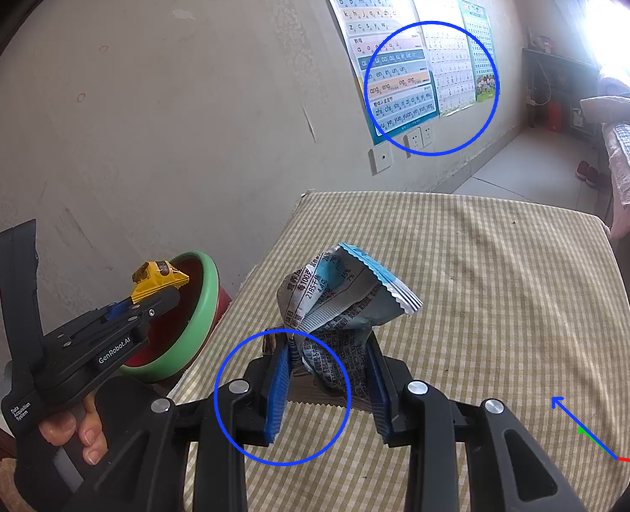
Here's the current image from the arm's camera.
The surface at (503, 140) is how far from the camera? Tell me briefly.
Roughly 1255 millimetres from the viewpoint.
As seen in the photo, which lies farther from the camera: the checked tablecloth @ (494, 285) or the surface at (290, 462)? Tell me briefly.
It's the checked tablecloth @ (494, 285).
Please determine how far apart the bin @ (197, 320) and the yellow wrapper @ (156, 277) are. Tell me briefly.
That's roughly 144 millimetres.
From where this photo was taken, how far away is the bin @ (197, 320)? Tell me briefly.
Looks like 311 millimetres.
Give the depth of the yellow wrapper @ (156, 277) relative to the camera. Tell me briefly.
186 millimetres or so.
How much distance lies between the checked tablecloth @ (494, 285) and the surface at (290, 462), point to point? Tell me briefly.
It comes to 279 millimetres.
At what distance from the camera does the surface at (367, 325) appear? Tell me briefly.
That's 107 millimetres.
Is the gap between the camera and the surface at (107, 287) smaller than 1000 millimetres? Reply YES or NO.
YES
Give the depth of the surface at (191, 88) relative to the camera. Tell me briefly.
Roughly 421 millimetres.
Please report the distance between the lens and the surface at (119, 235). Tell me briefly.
Approximately 464 millimetres.
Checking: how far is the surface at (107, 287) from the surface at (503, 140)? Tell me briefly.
Straight line: 2059 millimetres.
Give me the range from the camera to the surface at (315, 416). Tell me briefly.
It's 209 millimetres away.
